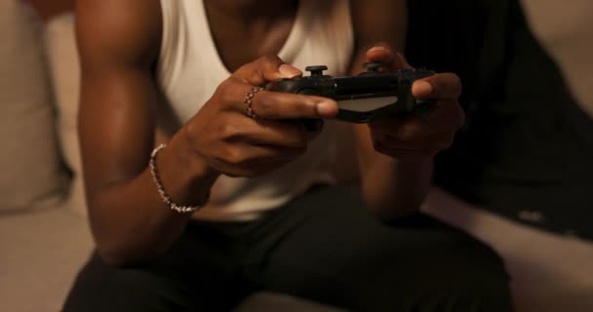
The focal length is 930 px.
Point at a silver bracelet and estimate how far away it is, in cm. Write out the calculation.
Position in the image: (162, 188)
Edges: (150, 154), (187, 213)
Size in the image = sqrt((187 - 150)**2 + (213 - 154)**2) = 70 px
Physical size ~ 7.0 cm
Depth = focal length * physical size / size in the image = 930 * 7.0 / 70 = 93.0 cm
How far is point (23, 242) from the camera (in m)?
1.288
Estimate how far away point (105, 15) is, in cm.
102.0
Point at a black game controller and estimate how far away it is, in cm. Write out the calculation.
Position in the image: (363, 92)
Edges: (269, 84), (431, 101)
Size in the image = sqrt((431 - 269)**2 + (101 - 84)**2) = 163 px
Physical size ~ 14.2 cm
Depth = focal length * physical size / size in the image = 930 * 14.2 / 163 = 81.0 cm
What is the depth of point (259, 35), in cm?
111.0
